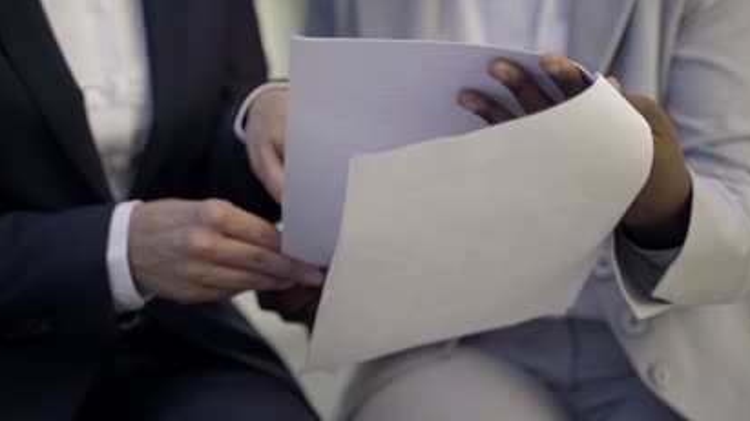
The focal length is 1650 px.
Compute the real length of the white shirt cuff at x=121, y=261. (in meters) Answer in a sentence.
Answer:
My estimate is 0.09 m.
